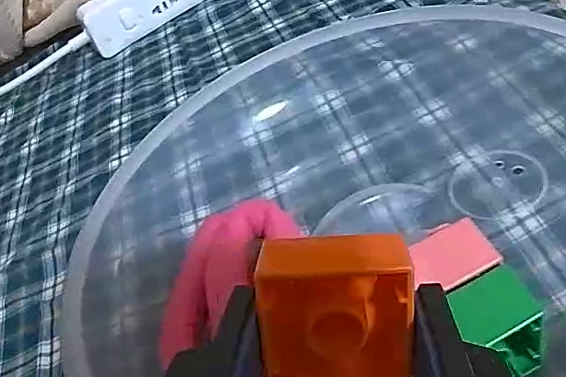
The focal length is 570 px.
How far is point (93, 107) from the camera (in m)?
0.36
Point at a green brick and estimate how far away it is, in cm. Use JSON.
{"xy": [501, 322], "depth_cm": 13.0}
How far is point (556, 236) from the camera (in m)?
0.18
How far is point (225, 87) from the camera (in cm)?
25.9
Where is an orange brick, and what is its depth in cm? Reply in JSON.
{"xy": [336, 326], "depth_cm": 10.8}
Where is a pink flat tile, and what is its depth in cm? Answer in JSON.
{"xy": [454, 253], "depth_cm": 14.9}
